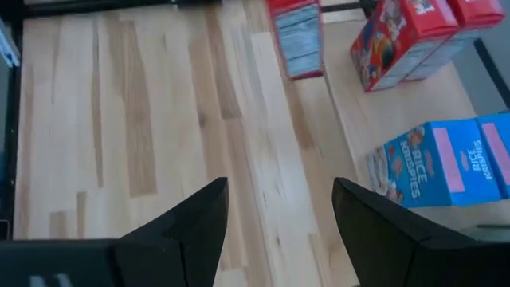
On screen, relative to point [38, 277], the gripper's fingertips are higher.
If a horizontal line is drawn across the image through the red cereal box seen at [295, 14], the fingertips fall below it.
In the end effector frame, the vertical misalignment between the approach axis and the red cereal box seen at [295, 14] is 8 centimeters up.
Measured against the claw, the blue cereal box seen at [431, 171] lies right.
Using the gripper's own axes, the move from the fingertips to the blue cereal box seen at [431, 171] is 14 centimeters right, 4 centimeters down and 10 centimeters forward.
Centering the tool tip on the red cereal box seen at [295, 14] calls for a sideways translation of 2 centimeters right.
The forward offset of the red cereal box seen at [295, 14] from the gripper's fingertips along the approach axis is 15 centimeters.
